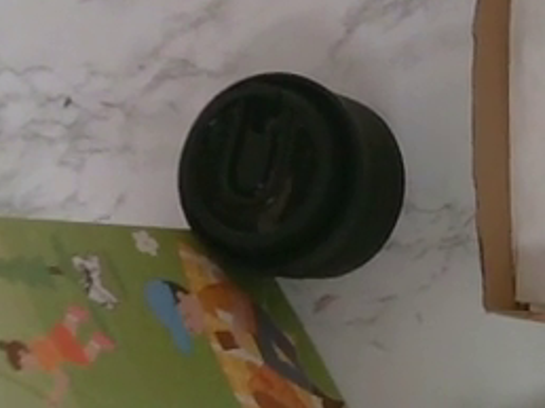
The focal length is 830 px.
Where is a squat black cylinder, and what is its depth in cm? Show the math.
Position in the image: (292, 178)
Endpoints: (189, 138), (395, 220)
Span in the image = √((395 - 189)² + (220 - 138)²) = 222 px
Real span ≈ 9.9 cm
Depth = focal length · real span / span in the image = 830 · 9.9 / 222 = 37.0 cm
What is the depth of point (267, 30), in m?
0.445
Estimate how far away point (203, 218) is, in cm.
36.6
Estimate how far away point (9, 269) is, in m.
0.290
